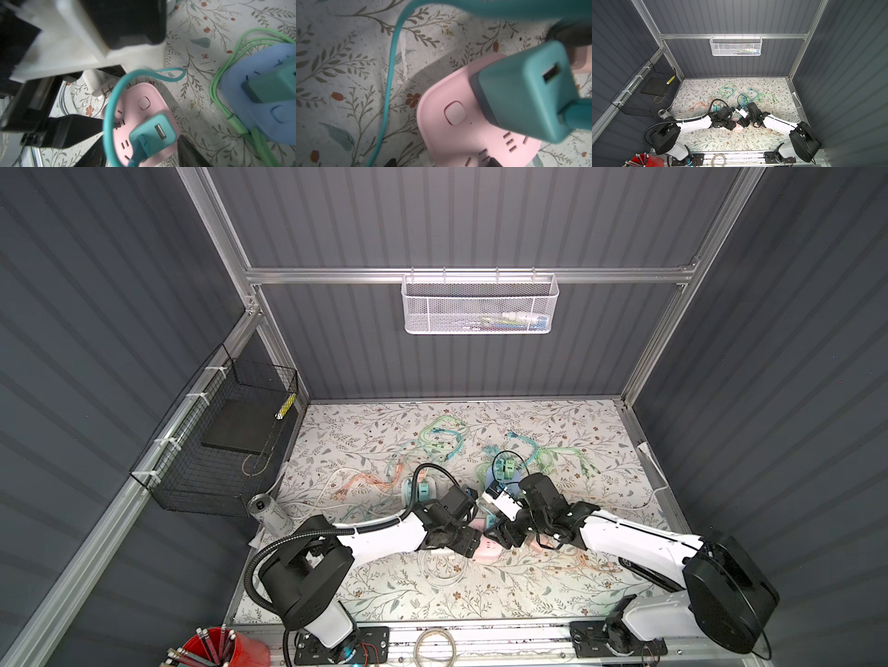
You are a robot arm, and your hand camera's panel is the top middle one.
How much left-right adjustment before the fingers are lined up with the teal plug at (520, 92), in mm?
In the left-right direction, the teal plug at (520, 92) is displaced from the claw by 36 mm right.
